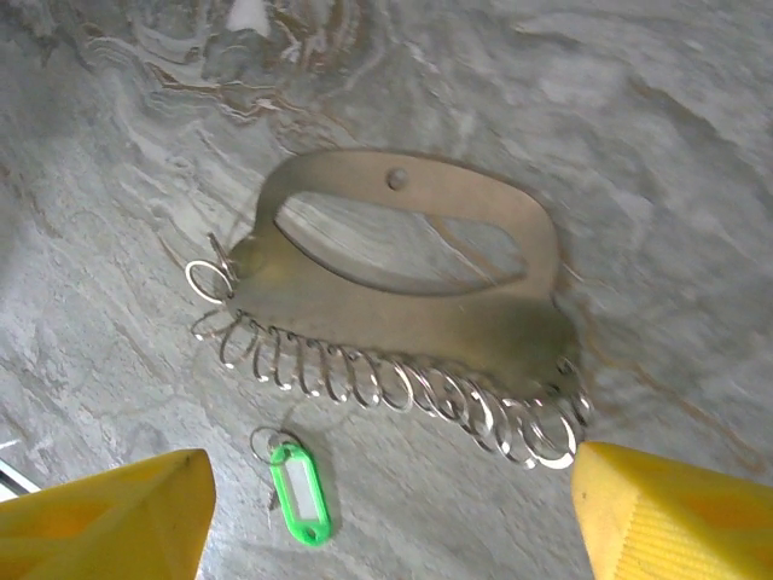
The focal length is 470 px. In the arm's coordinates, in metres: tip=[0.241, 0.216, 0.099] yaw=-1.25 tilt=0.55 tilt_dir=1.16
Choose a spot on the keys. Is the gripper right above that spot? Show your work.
Keys: at (298, 491)
Where the gripper would land: (488, 369)
Error right in the picture ≈ -0.085 m
Error up in the picture ≈ -0.062 m
Picture right, in the arm's axes = (cos(yaw), sin(yaw)) = (cos(-1.25), sin(-1.25)) = (0.315, -0.949)
Picture up, in the arm's axes = (-sin(yaw), cos(yaw)) = (0.949, 0.315)
Move = error right × picture right + error up × picture up = -0.085 × (0.315, -0.949) + (-0.062) × (0.949, 0.315) = (-0.086, 0.061) m
Target = tip + move = (0.241, 0.216) + (-0.086, 0.061) = (0.155, 0.277) m
Distance to move = √((-0.086)² + 0.061²) = 0.105 m
Lined up (within 0.02 m)? 0.105 ≥ 0.02, so no
